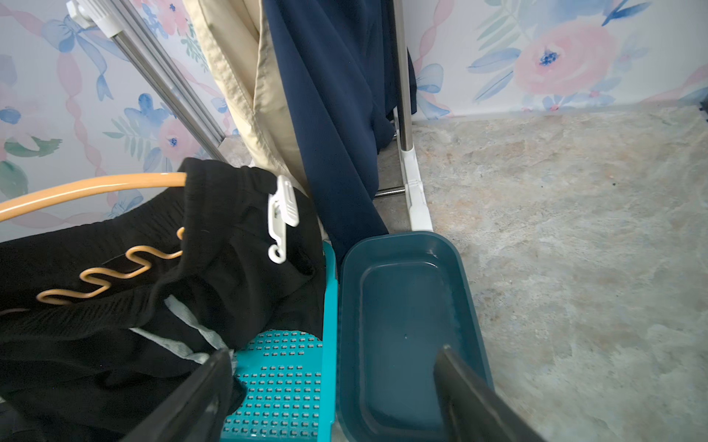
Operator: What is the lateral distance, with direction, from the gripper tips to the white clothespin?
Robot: The arm's lateral step to align the jaws with the white clothespin is 4.9 centimetres left.
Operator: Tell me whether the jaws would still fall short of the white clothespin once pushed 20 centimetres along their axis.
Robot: no
